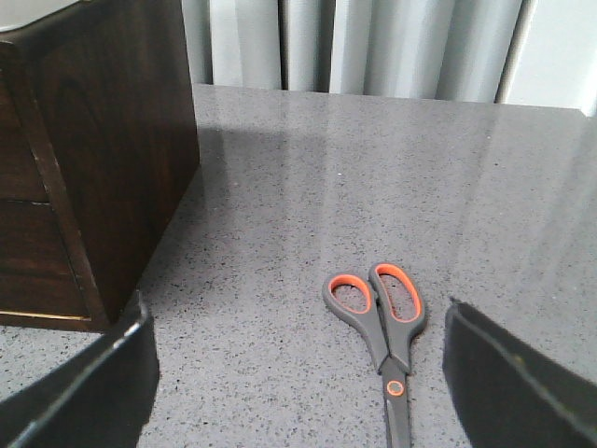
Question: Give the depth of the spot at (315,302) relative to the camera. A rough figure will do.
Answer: Around 14 inches.

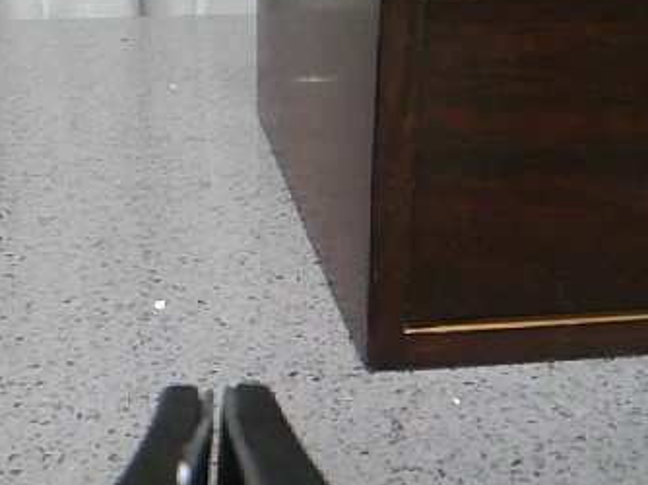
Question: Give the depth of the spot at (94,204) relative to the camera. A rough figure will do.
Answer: Around 16 inches.

